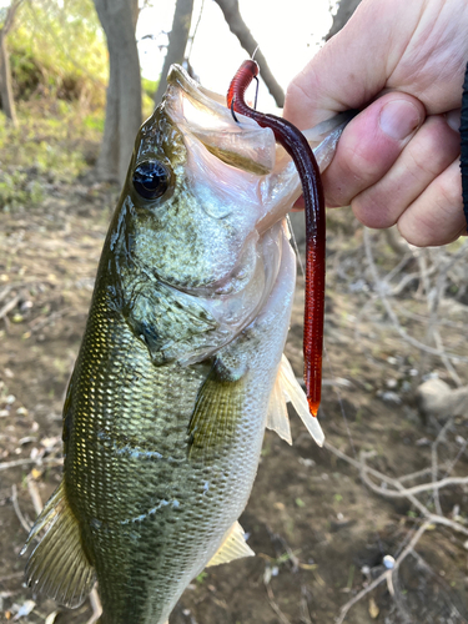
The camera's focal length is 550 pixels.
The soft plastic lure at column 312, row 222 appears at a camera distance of 17.2 centimetres.
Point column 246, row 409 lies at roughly 22.6 centimetres from the camera.
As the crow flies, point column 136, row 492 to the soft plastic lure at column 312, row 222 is 13.0 centimetres.
